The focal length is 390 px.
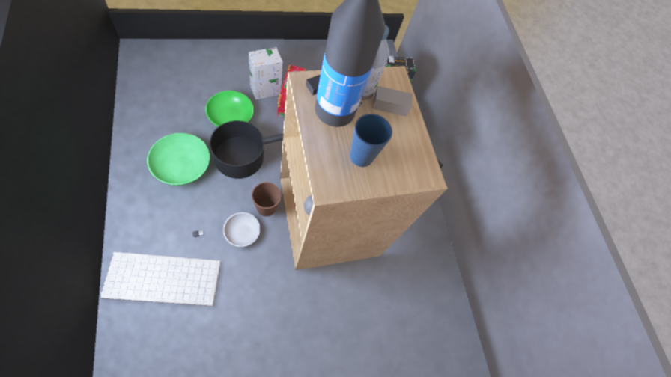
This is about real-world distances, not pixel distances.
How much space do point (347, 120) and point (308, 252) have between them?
40.0 cm

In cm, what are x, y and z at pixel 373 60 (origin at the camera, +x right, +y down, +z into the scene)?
(6.4, -21.9, 66.1)

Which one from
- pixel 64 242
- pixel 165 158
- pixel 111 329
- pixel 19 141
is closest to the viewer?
pixel 19 141

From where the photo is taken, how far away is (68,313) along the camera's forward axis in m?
0.90

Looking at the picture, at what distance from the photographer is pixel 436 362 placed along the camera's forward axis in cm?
114.7

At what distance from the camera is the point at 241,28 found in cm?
149.4

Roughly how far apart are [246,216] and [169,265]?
261 millimetres

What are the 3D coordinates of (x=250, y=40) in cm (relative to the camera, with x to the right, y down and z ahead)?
(-34.0, -59.4, 155.1)

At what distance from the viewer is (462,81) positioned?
50.14 inches

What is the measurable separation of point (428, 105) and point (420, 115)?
2.311 feet

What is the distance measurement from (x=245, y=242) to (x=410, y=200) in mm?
600

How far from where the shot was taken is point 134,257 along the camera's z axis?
111.7 cm

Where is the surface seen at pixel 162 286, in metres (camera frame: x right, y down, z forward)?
(-0.490, 0.278, 1.096)

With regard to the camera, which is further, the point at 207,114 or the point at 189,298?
the point at 207,114

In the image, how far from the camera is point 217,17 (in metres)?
1.43

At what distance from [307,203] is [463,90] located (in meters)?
0.69

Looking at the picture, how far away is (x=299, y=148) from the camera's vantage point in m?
1.07

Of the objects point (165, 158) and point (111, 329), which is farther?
point (165, 158)

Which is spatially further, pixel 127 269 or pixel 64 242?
pixel 127 269

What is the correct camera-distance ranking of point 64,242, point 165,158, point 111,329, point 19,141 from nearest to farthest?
1. point 19,141
2. point 64,242
3. point 111,329
4. point 165,158

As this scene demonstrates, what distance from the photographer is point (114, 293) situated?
3.509ft

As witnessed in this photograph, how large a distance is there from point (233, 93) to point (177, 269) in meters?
0.64

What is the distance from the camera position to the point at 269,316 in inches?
44.30
